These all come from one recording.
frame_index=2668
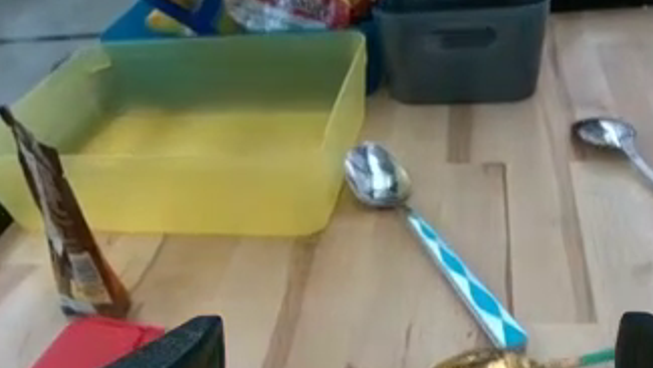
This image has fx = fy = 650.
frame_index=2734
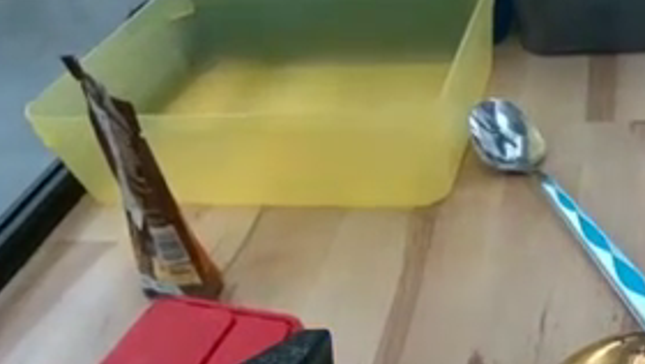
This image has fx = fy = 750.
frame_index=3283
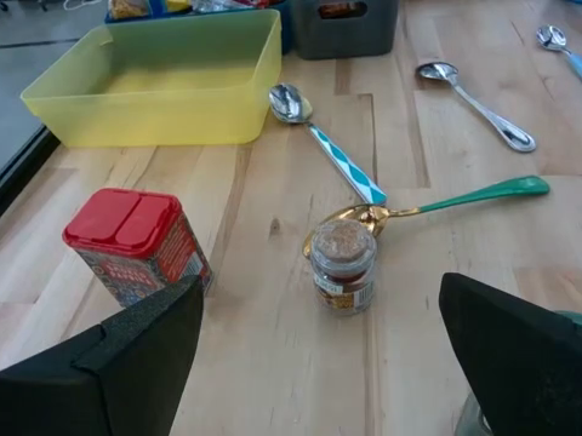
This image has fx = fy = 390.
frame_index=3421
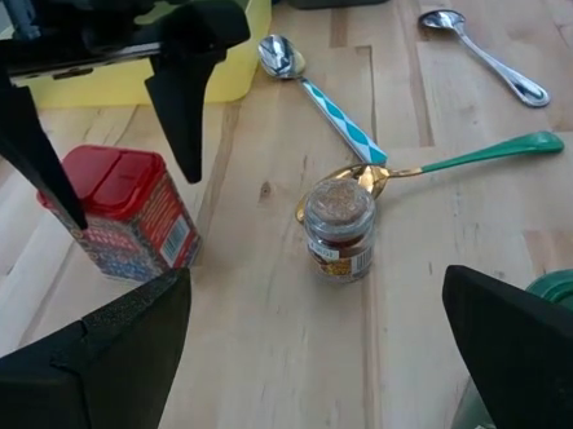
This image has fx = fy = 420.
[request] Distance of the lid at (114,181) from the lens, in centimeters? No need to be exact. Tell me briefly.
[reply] Estimated at 22 cm.
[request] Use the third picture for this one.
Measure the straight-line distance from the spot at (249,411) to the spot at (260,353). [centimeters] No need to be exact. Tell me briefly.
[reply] Around 4 cm, point to point.
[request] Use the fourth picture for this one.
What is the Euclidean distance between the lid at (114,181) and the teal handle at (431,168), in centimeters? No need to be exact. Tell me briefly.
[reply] Looks like 21 cm.
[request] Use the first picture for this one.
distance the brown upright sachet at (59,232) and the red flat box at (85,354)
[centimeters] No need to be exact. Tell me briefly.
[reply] Approximately 12 cm.
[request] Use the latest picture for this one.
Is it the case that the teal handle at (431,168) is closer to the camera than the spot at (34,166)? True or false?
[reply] False.
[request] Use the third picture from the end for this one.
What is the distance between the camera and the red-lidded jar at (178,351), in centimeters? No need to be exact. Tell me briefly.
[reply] Around 26 cm.
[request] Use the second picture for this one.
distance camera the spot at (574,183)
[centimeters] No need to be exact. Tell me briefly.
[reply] 40 cm.
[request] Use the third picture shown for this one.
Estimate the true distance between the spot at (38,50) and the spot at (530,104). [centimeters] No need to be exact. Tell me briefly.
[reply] It's about 367 cm.
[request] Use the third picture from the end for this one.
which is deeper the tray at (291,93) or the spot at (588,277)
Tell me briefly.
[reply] It would be the tray at (291,93).
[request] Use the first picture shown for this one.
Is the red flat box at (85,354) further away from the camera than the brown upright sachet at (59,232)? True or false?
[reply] False.
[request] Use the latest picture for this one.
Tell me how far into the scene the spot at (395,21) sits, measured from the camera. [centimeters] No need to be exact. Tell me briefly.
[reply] It's 45 cm away.
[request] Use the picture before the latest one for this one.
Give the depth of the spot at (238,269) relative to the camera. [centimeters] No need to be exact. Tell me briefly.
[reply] Maybe 30 cm.
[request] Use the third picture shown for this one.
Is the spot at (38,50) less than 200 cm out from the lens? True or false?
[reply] False.
